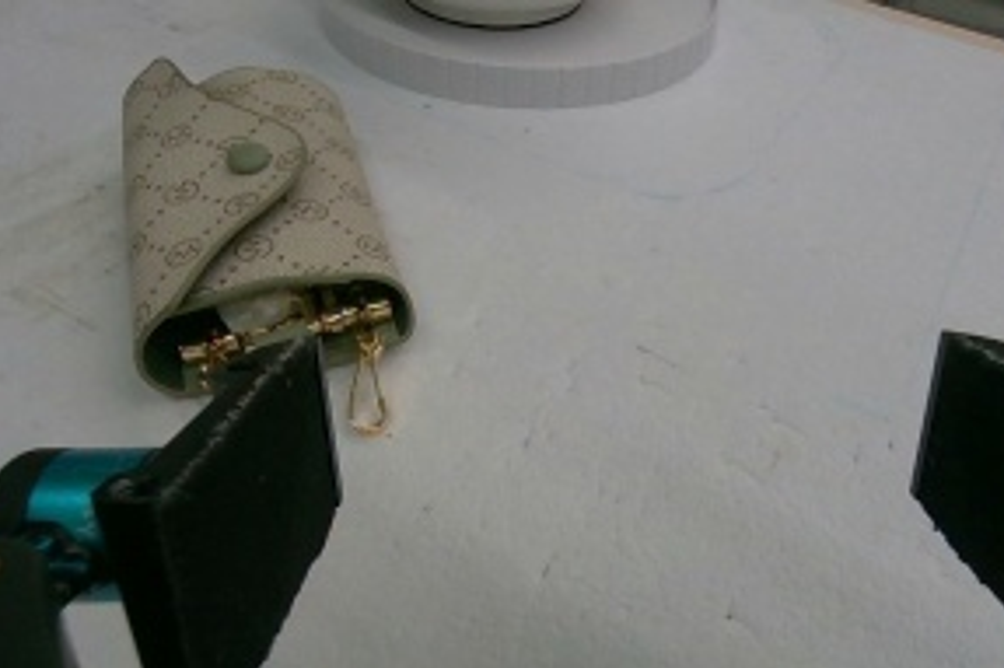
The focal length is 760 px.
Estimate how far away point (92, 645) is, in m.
0.136
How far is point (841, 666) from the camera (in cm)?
14.4
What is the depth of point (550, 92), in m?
0.272
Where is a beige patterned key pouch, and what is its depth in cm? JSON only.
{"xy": [260, 257], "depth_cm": 17.0}
